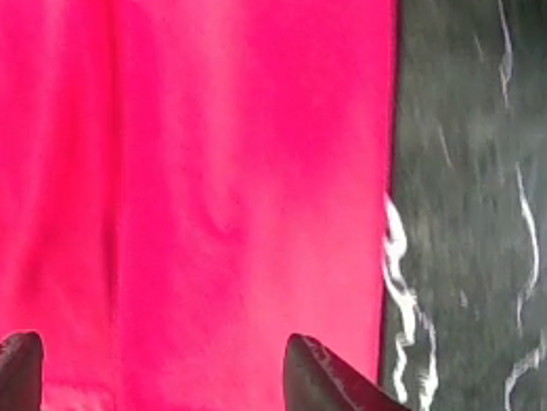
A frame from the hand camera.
**Question:** Tell me how far into the scene pixel x=367, y=187 sits, measured from the camera.
**Answer:** Roughly 27.7 cm.

**Question:** What is the Euclidean distance between pixel x=361, y=162 and pixel x=428, y=399?
**Answer:** Roughly 9.0 cm.

**Question:** How far is pixel x=367, y=187 to pixel x=51, y=263?
**Answer:** Roughly 13.4 cm.

**Question:** Could you estimate how far pixel x=181, y=328 is from the camera?
**Answer:** Roughly 31.4 cm.

